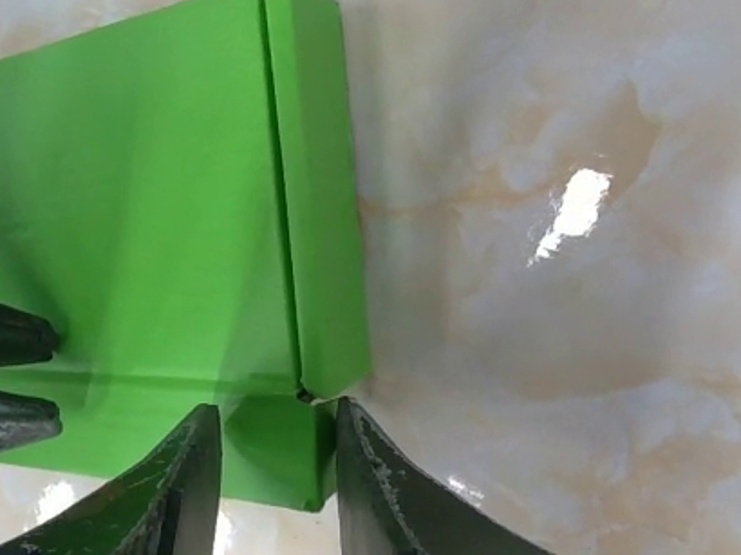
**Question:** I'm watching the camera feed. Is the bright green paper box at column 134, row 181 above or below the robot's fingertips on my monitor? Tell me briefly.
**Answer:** The bright green paper box at column 134, row 181 appears above the robot's fingertips in the 2D image.

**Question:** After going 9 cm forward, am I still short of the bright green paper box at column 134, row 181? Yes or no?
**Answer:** no

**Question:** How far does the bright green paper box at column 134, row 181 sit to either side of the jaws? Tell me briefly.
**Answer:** Around 3 cm to the left.

